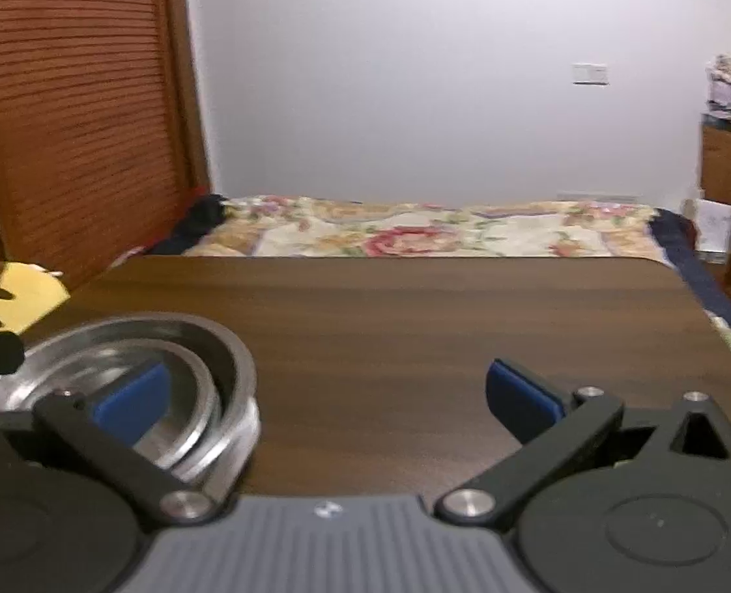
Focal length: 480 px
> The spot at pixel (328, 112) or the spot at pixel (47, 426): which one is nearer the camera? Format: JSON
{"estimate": "spot at pixel (47, 426)"}
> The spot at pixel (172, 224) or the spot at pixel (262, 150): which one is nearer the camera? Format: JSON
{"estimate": "spot at pixel (172, 224)"}
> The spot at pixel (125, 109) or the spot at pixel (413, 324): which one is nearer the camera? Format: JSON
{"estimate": "spot at pixel (413, 324)"}
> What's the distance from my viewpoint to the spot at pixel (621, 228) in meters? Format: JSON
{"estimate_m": 1.26}
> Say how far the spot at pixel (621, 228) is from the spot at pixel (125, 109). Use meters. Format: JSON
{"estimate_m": 1.46}
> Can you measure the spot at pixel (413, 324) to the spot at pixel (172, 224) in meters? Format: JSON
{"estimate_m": 1.23}
